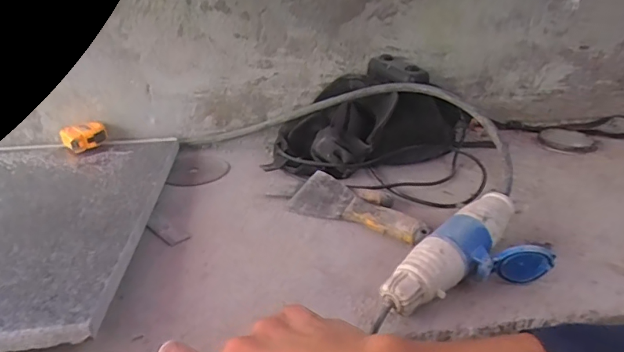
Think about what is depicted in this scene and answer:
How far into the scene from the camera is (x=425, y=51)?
0.754 metres

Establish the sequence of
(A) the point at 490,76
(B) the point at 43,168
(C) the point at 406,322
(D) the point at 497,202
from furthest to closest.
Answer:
1. (A) the point at 490,76
2. (B) the point at 43,168
3. (D) the point at 497,202
4. (C) the point at 406,322

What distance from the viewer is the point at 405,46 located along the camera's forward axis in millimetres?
748

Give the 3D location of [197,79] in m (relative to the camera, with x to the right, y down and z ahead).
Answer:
(-0.185, -0.155, 0.721)

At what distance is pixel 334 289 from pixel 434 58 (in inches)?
19.46

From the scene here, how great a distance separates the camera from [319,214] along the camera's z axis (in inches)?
21.42

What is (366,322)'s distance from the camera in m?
0.386

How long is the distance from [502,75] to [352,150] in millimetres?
362

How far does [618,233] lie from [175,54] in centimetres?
64.5

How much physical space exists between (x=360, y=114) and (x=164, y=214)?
0.320 meters

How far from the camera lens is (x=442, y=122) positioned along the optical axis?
72.5cm

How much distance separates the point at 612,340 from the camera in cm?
28.1

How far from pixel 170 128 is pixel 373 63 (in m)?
0.356

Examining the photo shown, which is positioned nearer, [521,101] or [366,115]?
[366,115]

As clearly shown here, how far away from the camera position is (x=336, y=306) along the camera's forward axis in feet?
1.313

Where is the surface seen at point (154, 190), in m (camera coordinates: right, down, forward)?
(-0.192, 0.018, 0.544)

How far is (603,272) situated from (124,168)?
1.923 ft

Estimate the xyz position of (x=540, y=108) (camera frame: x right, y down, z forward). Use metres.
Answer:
(0.432, -0.127, 0.843)

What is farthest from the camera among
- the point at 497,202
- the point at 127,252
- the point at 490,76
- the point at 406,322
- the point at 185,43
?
the point at 490,76

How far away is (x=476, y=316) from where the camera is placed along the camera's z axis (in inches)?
15.36

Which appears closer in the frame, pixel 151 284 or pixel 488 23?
pixel 151 284

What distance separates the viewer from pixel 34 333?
0.323 m

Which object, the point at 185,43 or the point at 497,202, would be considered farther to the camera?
the point at 185,43
